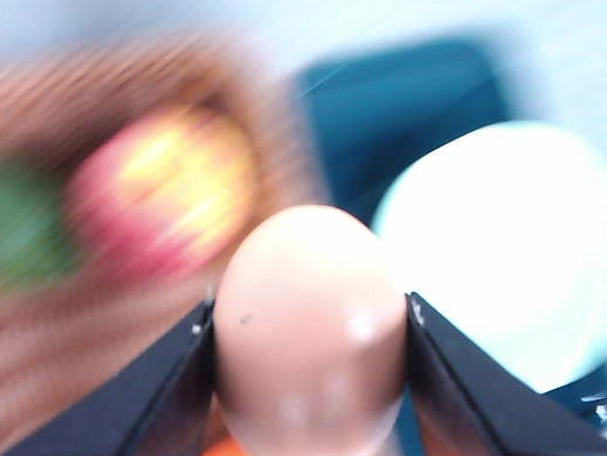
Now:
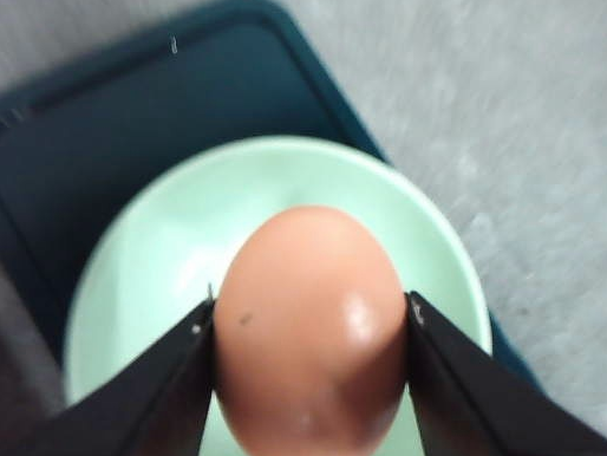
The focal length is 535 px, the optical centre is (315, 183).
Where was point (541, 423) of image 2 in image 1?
on the gripper
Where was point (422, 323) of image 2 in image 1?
on the gripper
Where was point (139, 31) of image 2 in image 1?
[406, 48]
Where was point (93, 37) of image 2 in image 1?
[374, 45]
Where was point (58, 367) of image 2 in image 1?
hidden
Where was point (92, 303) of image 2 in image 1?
[396, 205]
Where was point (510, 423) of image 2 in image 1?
on the gripper
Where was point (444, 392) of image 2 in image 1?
on the gripper
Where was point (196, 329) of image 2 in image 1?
on the gripper
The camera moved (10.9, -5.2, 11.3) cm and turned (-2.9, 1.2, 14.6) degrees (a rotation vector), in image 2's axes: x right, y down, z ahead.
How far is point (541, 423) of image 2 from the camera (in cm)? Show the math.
Match in image 1: it moves with the camera, so can't triangulate
Depth ≈ 7.7 cm
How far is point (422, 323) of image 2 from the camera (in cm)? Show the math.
Match in image 1: it moves with the camera, so can't triangulate
Depth ≈ 10.9 cm
